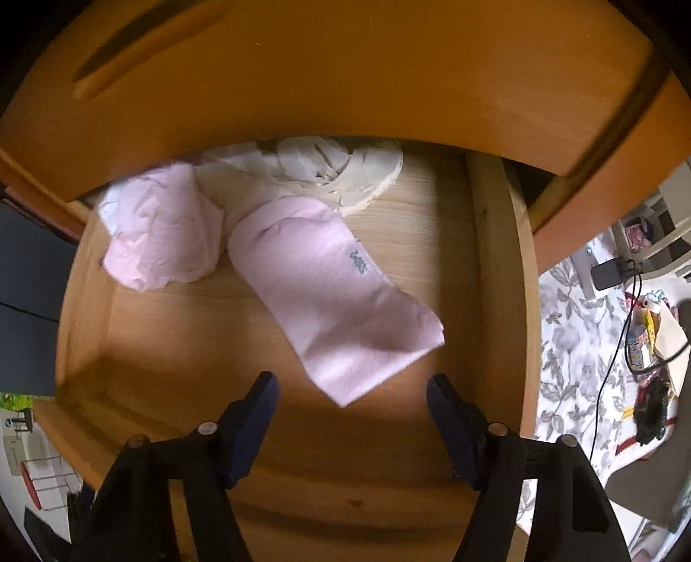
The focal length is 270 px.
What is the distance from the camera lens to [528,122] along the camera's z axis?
6.8 centimetres

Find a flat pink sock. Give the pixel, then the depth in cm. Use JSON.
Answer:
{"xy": [333, 294], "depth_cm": 16.8}

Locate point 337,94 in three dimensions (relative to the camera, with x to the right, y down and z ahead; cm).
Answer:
(-0.5, -7.9, 7.6)

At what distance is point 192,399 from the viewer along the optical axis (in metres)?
0.176

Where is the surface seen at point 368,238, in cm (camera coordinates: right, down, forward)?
(1.4, -5.0, 19.6)

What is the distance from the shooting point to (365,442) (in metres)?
0.165

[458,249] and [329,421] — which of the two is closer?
[329,421]

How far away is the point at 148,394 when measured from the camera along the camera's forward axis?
177 mm

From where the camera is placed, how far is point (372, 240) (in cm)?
19.6

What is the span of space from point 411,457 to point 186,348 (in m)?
0.193

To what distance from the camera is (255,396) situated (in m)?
0.092

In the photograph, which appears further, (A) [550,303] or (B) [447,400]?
(A) [550,303]

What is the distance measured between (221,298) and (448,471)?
0.217 meters

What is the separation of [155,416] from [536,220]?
324 millimetres

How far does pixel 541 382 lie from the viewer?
311 millimetres

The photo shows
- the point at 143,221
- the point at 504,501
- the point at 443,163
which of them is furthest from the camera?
the point at 443,163

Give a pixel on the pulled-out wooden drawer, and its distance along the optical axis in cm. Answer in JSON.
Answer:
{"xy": [194, 346], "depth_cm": 18.6}

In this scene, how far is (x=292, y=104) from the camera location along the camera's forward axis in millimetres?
82

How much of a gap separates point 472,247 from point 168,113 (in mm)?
217
